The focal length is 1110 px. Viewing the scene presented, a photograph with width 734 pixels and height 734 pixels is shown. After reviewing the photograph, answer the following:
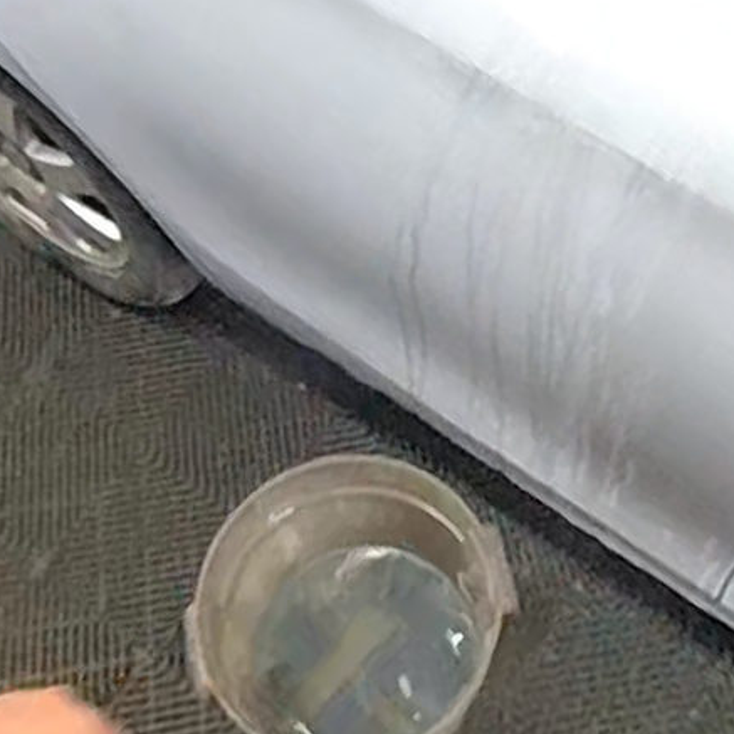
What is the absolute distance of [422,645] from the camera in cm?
138.2

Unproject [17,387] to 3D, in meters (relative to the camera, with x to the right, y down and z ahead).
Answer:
(-0.506, 0.023, 1.661)

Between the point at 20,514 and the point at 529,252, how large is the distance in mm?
1008

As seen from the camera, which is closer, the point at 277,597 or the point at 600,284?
the point at 600,284

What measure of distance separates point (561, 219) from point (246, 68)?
0.545 metres

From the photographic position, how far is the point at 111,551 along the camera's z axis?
1533mm

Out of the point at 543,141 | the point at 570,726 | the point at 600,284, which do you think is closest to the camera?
the point at 543,141

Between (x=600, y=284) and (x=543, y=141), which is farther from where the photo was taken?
(x=600, y=284)

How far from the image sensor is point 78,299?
5.393 ft

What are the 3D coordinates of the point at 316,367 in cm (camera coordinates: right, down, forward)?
(-6.6, -0.4, 150.7)

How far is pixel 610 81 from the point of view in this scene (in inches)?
25.49

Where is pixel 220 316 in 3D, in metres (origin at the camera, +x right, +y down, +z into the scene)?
(-0.197, -0.073, 1.527)

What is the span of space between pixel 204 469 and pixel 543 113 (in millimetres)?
981

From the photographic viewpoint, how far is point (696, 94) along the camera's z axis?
628mm

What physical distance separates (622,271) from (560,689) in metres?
0.794

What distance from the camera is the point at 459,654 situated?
1361 millimetres

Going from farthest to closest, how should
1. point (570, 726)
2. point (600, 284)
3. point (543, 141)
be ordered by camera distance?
1. point (570, 726)
2. point (600, 284)
3. point (543, 141)

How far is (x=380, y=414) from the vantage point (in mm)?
1496

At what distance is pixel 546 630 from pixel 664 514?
0.427 meters

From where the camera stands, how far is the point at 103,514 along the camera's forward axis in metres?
1.551

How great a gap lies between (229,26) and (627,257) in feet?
1.884

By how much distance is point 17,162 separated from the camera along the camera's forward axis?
1501mm

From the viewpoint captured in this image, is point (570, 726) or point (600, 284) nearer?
point (600, 284)
